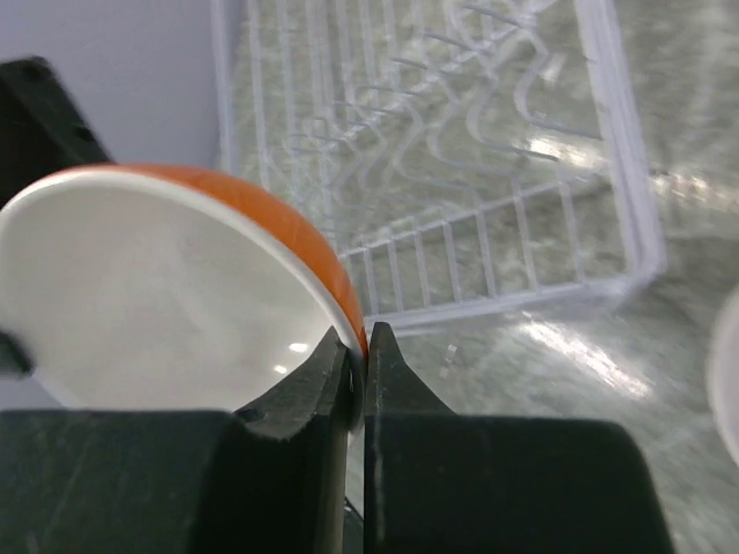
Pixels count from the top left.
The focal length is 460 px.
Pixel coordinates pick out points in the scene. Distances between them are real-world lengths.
Q: What is the Euclidean distance between the point at (173, 271) and the point at (659, 155)? Use a full sentence.
A: Going straight from the point at (173, 271) to the point at (659, 155) covers 25.5 cm.
Q: Which is the closer of the two, the point at (547, 47) or the point at (659, 155)? Use a full sentence.
A: Of the two, the point at (547, 47) and the point at (659, 155), the one nearest the camera is the point at (659, 155).
Q: How far does the camera sit from the point at (84, 338)? Use a full sentence.
A: The point at (84, 338) appears at a camera distance of 15.1 cm.
